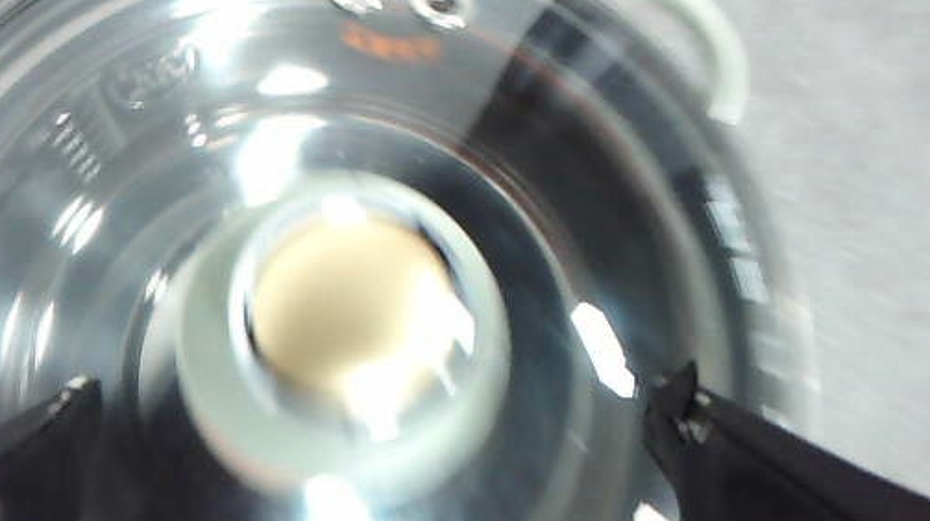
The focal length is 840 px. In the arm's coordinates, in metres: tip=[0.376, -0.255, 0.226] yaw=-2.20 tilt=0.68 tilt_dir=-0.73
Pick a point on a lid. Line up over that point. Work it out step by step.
Lid: at (143, 122)
Going straight down, the gripper lands at: (364, 426)
Offset right in the image ≈ -0.065 m
Offset up in the image ≈ 0.099 m
Image right, in the arm's axes = (cos(yaw), sin(yaw)) = (cos(-2.20), sin(-2.20)) = (-0.589, -0.808)
Image up, in the arm's axes = (-sin(yaw), cos(yaw)) = (0.808, -0.589)
Move = offset right × image right + offset up × image up = -0.065 × (-0.589, -0.808) + 0.099 × (0.808, -0.589) = (0.118, -0.006) m
New position = tip + move = (0.376, -0.255) + (0.118, -0.006) = (0.494, -0.261) m
Distance to move = √(0.118² + (-0.006)²) = 0.118 m
Already lined up (within 0.02 m)? 0.118 ≥ 0.02, so no
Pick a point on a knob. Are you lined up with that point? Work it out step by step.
Knob: at (357, 318)
Going straight down, the gripper lands at: (364, 426)
Offset right in the image ≈ -0.003 m
Offset up in the image ≈ 0.019 m
Image right, in the arm's axes = (cos(yaw), sin(yaw)) = (cos(-2.20), sin(-2.20)) = (-0.589, -0.808)
Image up, in the arm's axes = (-sin(yaw), cos(yaw)) = (0.808, -0.589)
Move = offset right × image right + offset up × image up = -0.003 × (-0.589, -0.808) + 0.019 × (0.808, -0.589) = (0.017, -0.009) m
New position = tip + move = (0.376, -0.255) + (0.017, -0.009) = (0.393, -0.264) m
Distance to move = √(0.017² + (-0.009)²) = 0.019 m
Lined up (within 0.02 m)? 0.019 < 0.02, so yes
